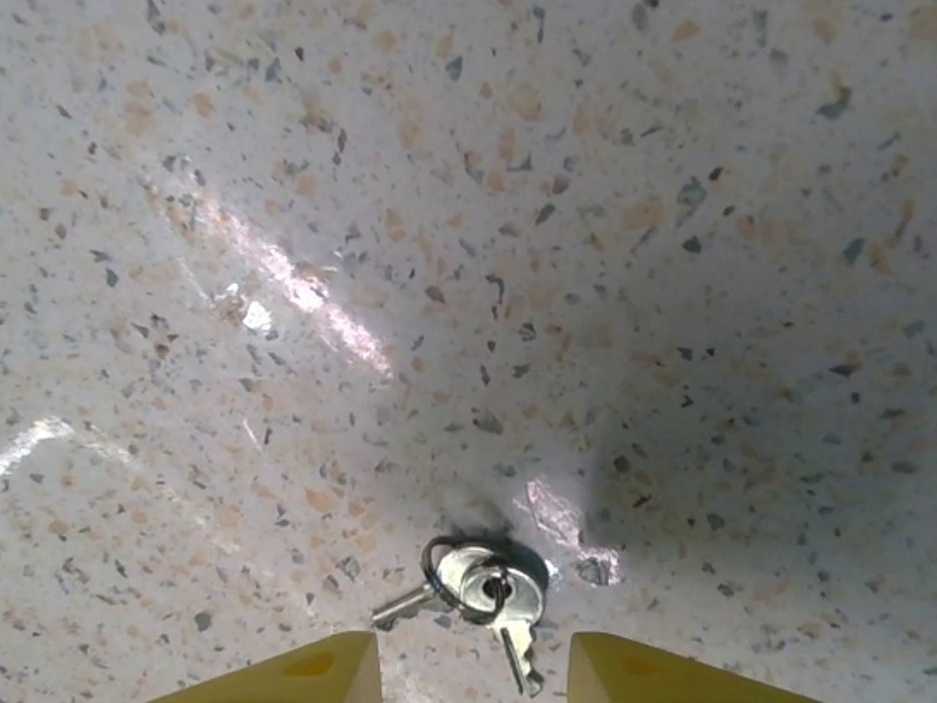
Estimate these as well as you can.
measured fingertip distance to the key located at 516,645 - 2 centimetres
